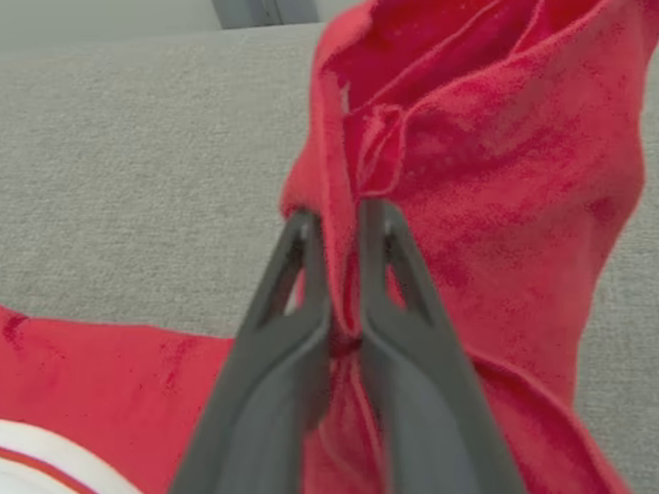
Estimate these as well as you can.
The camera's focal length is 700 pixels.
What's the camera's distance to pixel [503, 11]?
124 mm
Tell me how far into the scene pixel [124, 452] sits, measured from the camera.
246 mm
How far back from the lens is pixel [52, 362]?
275 mm
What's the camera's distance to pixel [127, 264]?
325 mm
